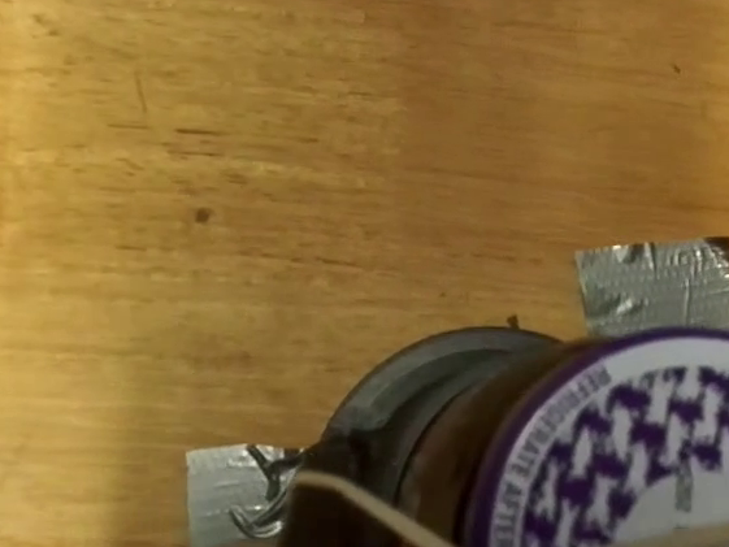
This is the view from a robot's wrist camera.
the spot at (638, 498) distance from lens (centimeters) = 13
point-to-point distance the spot at (96, 112)–the spot at (638, 498) (centimeters) = 19
viewer distance to the spot at (521, 308) (centimeters) = 27
the spot at (471, 111) camera distance (centimeters) = 28
